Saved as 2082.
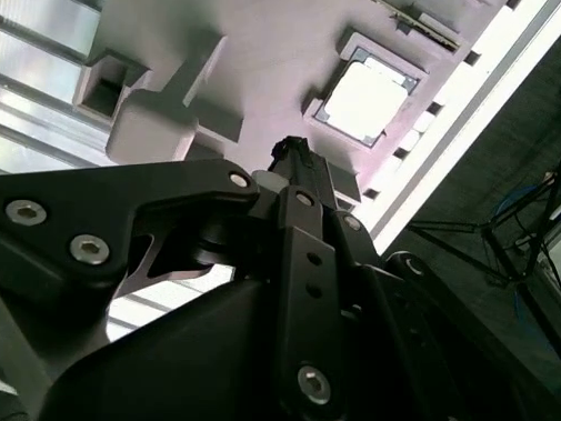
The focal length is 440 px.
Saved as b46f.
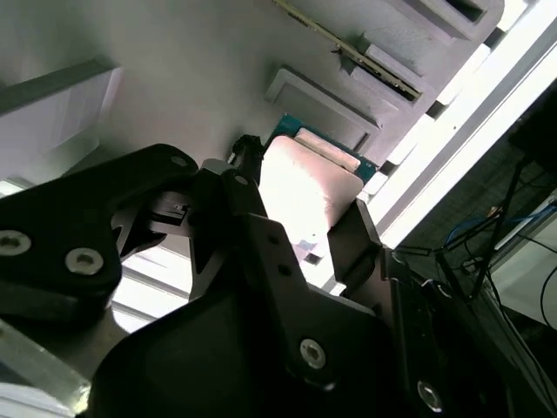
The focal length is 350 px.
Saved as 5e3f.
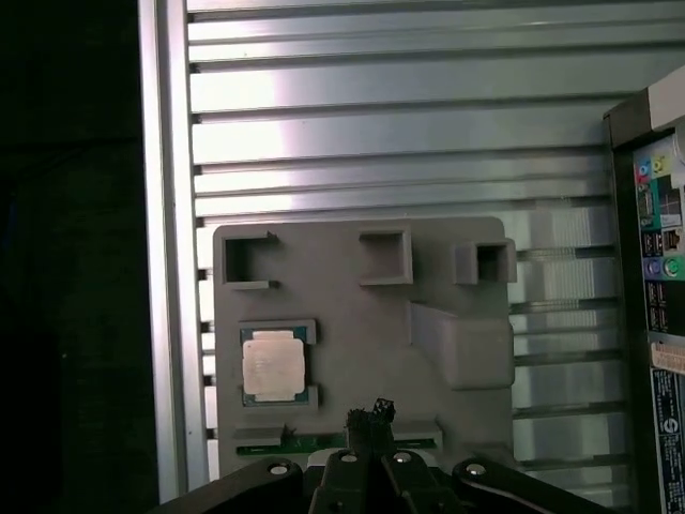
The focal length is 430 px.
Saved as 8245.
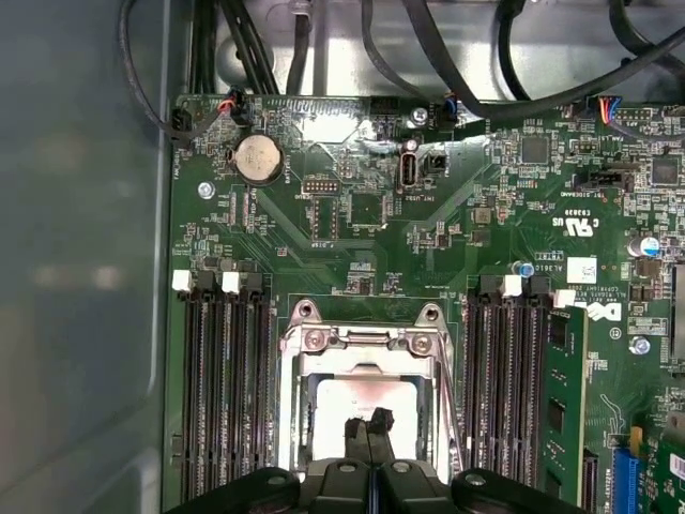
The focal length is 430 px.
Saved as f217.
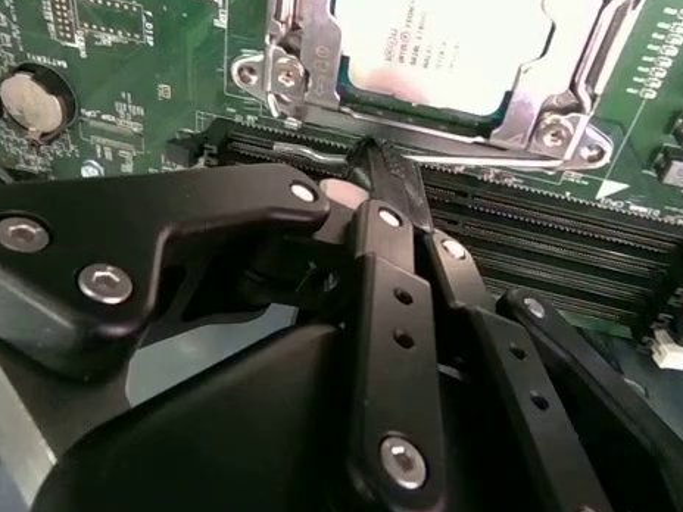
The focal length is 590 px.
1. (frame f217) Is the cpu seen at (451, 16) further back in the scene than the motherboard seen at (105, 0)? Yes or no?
no
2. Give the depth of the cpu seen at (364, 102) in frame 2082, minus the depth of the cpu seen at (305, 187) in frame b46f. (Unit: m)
0.140 m
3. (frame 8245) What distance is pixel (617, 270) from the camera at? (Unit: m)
0.189 m
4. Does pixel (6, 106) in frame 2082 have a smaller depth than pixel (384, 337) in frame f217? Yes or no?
no
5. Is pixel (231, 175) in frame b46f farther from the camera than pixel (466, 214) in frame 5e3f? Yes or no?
no
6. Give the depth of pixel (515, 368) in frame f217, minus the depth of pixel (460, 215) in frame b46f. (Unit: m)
-1.106 m
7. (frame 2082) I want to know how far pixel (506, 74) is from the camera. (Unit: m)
0.296 m
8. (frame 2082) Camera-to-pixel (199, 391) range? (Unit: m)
0.065 m
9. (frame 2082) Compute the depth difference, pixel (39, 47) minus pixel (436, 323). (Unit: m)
0.180 m
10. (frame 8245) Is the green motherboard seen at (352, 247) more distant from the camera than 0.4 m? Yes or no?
no
